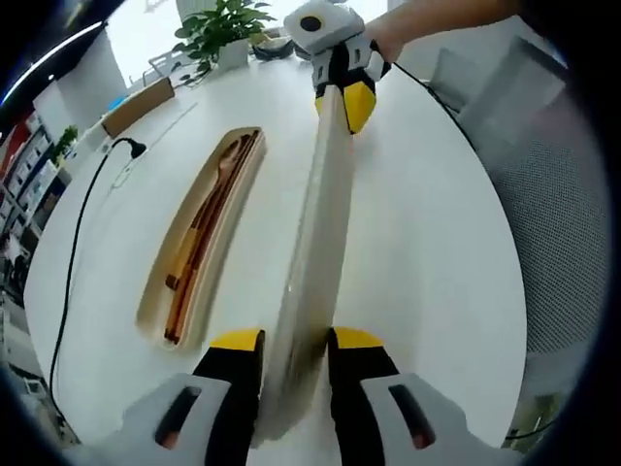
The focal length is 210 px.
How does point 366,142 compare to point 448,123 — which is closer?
point 366,142

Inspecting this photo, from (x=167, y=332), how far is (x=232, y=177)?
0.149 metres

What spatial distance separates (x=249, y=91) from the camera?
37.0cm

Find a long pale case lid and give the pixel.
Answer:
(325,223)

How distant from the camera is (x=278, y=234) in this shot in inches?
6.38

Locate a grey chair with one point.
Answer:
(548,194)

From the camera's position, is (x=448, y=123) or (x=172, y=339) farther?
(x=448, y=123)

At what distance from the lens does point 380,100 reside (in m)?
0.300

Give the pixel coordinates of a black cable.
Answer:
[78,228]

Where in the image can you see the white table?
(437,282)

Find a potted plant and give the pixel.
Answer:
(228, 29)

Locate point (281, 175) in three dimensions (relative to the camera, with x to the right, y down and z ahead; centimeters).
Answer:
(-2.1, -6.0, 19.8)

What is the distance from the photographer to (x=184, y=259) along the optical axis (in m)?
0.145

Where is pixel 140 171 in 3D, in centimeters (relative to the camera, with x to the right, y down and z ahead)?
(-27.3, -10.8, 25.1)

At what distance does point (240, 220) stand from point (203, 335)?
0.326 feet

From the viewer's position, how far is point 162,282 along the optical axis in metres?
0.135

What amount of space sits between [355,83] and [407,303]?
177 millimetres

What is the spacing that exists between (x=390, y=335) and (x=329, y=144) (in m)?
0.126

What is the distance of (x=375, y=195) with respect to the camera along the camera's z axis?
0.177 meters

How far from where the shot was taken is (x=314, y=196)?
9.8 centimetres

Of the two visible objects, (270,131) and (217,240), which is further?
(270,131)

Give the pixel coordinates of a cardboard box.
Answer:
(136, 105)

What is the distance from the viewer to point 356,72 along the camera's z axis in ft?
0.448
